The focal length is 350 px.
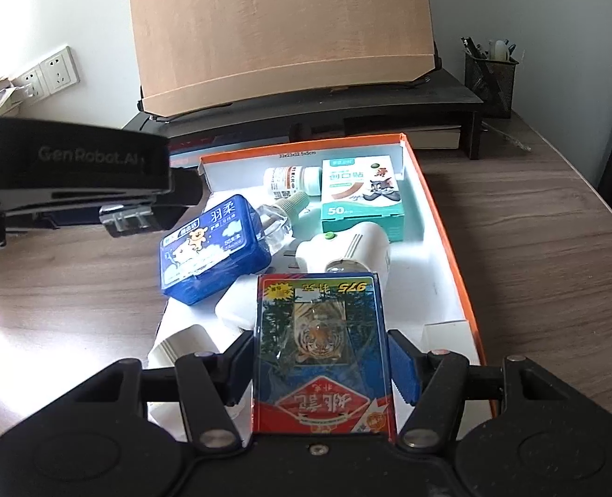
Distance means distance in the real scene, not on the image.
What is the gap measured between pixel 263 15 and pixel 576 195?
43.2 centimetres

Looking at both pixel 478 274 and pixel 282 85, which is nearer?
pixel 478 274

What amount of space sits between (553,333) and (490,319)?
54 mm

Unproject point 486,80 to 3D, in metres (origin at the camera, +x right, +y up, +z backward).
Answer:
(0.273, 0.259, -0.434)

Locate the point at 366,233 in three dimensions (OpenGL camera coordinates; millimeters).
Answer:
(42, 11, -241)

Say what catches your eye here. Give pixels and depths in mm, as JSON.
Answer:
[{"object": "white plug", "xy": [344, 249], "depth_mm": 227}, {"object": "card pack", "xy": [322, 347], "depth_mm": 127}, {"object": "orange tray", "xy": [446, 250], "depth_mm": 218}]

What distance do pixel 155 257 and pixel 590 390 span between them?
1.321 feet

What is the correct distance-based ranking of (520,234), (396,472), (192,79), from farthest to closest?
(192,79), (520,234), (396,472)

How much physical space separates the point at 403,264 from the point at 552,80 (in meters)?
0.553

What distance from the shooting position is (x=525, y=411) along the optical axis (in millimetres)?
55

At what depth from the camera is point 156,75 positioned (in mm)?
396

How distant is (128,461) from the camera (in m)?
0.045

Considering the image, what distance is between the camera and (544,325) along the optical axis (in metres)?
0.212

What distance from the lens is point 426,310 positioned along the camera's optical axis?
23.9 centimetres

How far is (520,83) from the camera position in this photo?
498mm

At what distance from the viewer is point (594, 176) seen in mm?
606

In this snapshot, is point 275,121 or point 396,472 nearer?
point 396,472

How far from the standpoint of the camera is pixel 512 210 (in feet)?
1.010
